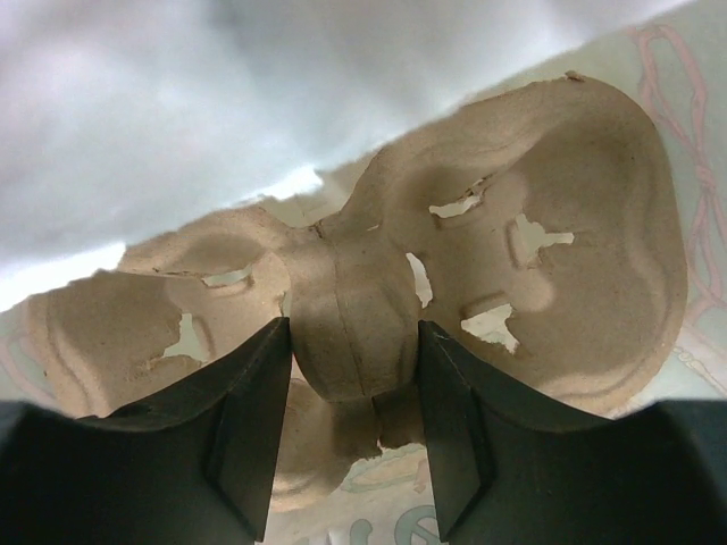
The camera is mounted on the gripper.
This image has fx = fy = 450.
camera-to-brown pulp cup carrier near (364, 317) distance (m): 0.123
